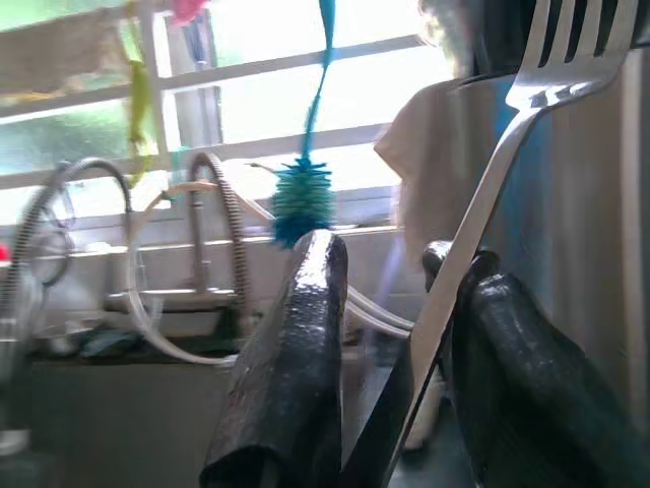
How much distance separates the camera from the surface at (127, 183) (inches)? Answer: 21 inches
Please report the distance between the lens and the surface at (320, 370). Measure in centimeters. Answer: 6 centimeters
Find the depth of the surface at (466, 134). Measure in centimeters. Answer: 25 centimeters
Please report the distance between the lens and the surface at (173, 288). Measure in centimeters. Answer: 56 centimeters
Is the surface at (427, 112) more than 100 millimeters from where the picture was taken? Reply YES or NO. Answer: YES
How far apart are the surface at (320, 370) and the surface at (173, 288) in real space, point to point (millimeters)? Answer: 543 millimeters
